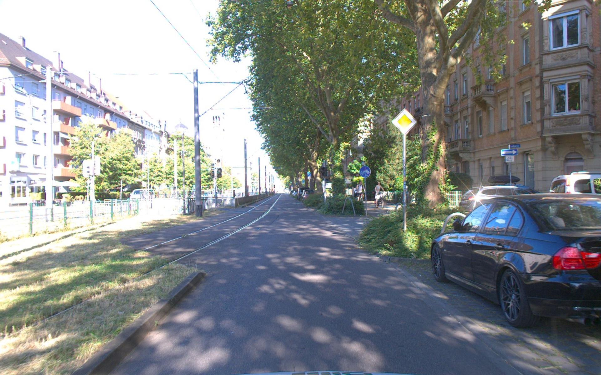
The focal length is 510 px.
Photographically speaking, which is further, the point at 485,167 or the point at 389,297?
the point at 485,167

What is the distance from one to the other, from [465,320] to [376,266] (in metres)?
4.52

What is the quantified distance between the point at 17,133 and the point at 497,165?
52.6 meters

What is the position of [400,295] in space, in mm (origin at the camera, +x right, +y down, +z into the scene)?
(1409, 1572, 7517)

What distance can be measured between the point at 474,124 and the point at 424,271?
34.1 metres

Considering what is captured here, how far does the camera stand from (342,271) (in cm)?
988

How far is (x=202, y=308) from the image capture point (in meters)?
6.59

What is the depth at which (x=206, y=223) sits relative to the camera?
2507cm

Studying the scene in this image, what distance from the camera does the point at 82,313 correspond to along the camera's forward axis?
250 inches

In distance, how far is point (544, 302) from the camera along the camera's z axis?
504 cm

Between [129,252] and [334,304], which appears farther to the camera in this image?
[129,252]

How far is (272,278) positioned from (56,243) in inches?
371

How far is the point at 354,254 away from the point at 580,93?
866 inches

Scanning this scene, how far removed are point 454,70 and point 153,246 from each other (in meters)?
9.40

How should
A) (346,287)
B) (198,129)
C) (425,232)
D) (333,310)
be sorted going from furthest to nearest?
1. (198,129)
2. (425,232)
3. (346,287)
4. (333,310)

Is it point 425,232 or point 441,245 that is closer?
point 441,245

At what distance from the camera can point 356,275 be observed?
931 cm

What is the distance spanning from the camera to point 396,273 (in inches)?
373

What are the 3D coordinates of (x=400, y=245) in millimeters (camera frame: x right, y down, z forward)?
(2092, 1282, 11083)

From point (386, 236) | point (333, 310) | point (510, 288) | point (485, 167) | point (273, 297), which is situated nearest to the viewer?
point (510, 288)

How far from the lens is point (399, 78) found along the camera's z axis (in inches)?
1049

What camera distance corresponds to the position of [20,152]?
5931cm

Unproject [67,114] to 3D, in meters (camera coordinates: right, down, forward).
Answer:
(-33.07, -9.24, 70.24)
